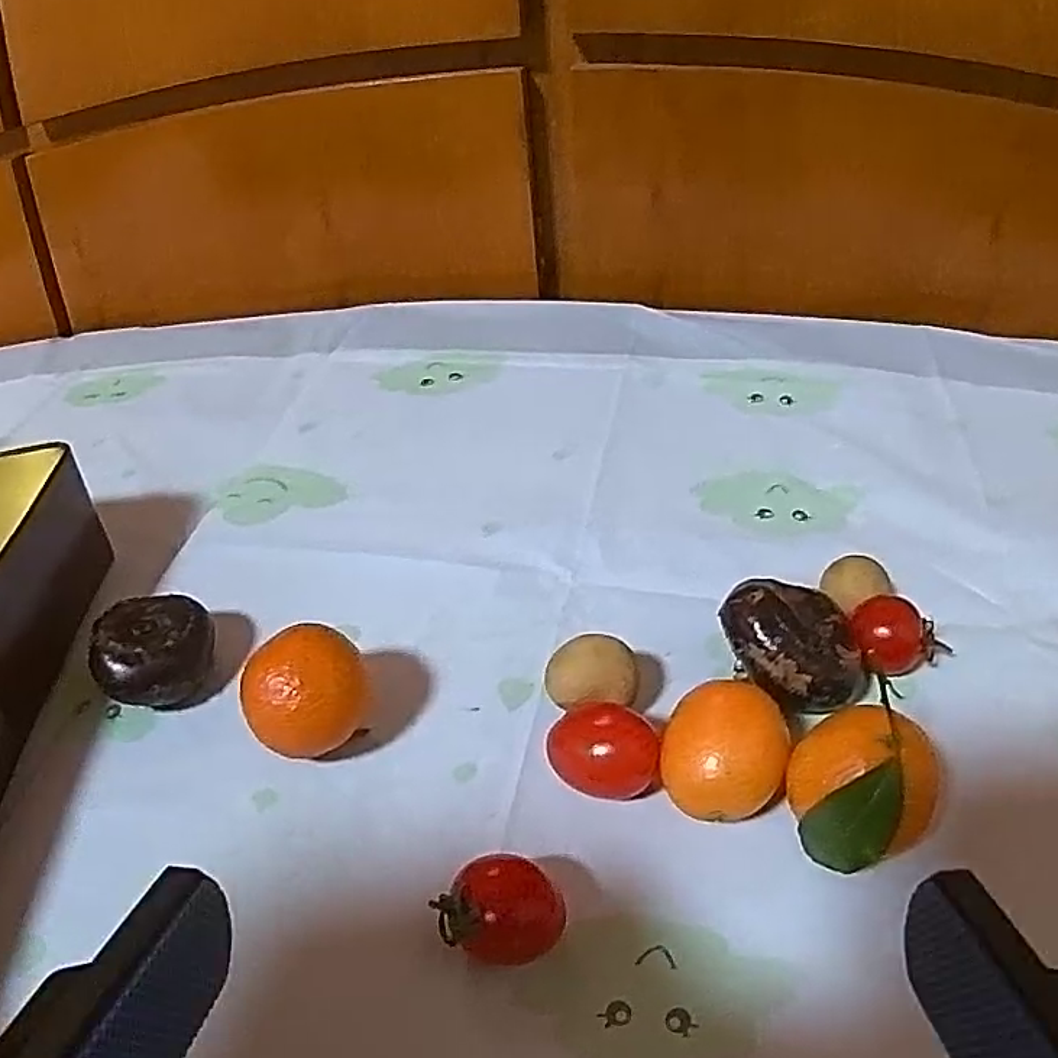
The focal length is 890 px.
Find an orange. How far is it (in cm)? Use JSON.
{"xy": [298, 682], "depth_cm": 24.1}
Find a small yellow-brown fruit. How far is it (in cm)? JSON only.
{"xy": [597, 669], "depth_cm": 25.8}
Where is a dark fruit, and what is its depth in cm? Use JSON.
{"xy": [789, 636], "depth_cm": 25.3}
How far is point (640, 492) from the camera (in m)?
0.359
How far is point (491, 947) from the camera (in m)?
0.200
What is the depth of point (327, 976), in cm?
20.4
